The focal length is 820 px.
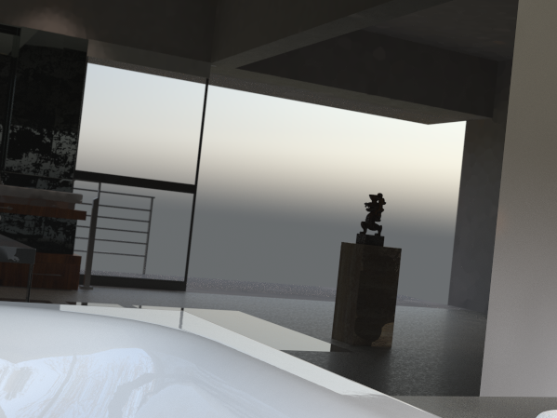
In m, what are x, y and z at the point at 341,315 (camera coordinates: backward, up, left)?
(-3.90, -0.50, -0.30)

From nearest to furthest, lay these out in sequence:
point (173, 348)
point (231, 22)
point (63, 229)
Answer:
1. point (173, 348)
2. point (63, 229)
3. point (231, 22)

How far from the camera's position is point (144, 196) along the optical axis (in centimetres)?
346

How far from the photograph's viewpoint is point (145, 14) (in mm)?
3435

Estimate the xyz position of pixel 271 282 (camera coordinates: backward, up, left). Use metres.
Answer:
(-3.74, -0.33, 0.03)

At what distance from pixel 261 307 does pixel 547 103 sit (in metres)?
1.95

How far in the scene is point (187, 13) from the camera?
11.5 ft

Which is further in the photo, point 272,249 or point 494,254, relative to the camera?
point 494,254

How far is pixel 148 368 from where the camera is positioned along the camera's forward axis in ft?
6.02

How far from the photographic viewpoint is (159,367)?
1811mm

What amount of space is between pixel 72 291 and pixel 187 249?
517mm

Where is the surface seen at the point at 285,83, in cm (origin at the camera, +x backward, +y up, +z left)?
(-373, 57, -3)

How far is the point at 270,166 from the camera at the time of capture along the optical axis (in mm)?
3714

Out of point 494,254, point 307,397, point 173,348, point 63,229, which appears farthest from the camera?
point 494,254

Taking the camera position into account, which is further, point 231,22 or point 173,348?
point 231,22

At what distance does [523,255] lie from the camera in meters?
4.39

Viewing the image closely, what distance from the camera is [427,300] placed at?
412 centimetres

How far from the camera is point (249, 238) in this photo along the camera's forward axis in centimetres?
368

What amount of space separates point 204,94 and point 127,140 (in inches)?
15.6

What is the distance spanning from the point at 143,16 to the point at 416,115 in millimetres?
1433

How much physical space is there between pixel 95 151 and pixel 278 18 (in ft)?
3.40

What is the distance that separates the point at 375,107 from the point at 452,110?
0.46 metres

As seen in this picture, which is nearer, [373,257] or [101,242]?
[101,242]
